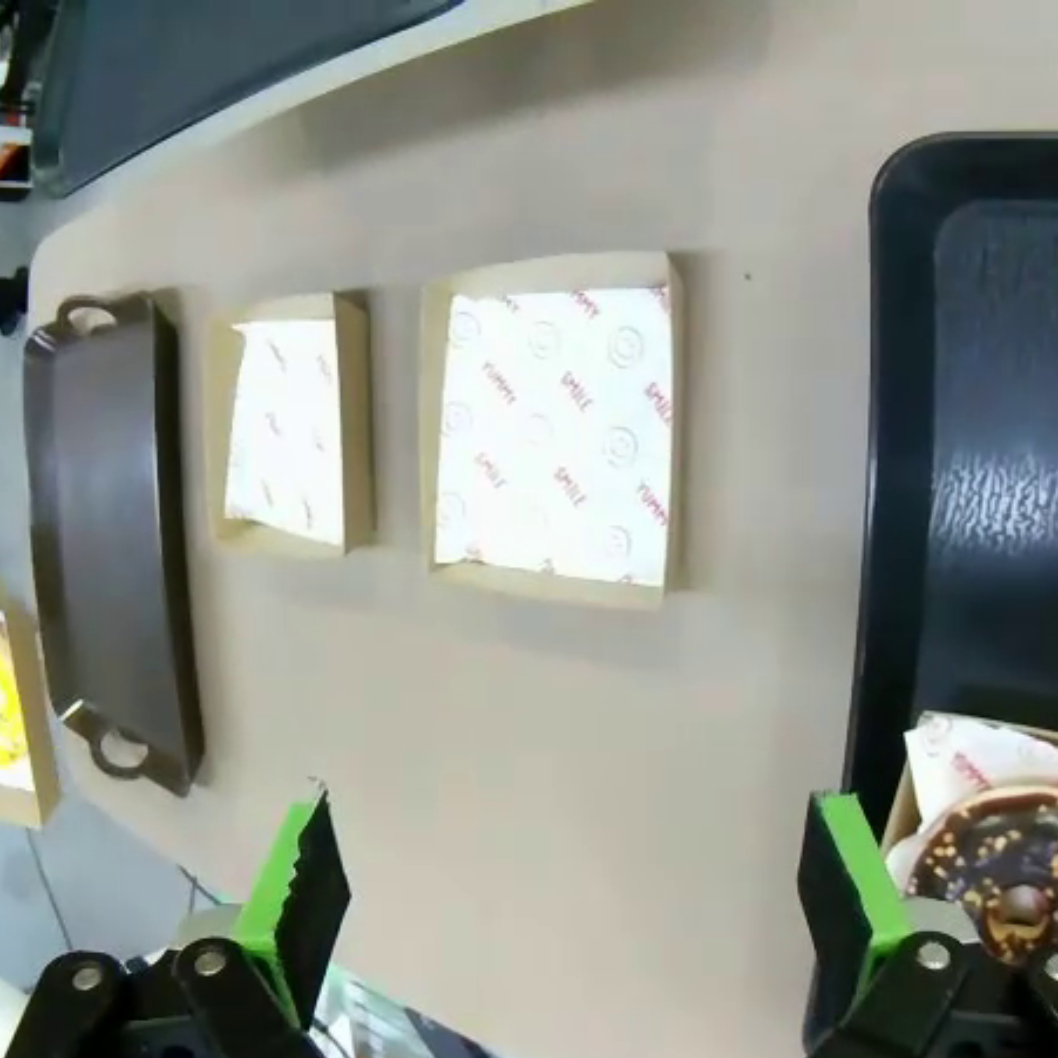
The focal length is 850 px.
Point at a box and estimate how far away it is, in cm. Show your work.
Position in the image: (547, 353)
Edges: (552, 259), (552, 597)
Size in pixels = 597 - 259 = 338 px
Real size: about 15.8 cm
Depth = focal length * real size / size in pixels = 850 * 15.8 / 338 = 39.7 cm
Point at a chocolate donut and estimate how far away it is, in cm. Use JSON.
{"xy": [1038, 869], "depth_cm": 25.9}
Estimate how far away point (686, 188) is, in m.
0.335
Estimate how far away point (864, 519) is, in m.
0.289
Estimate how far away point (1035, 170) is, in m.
0.240
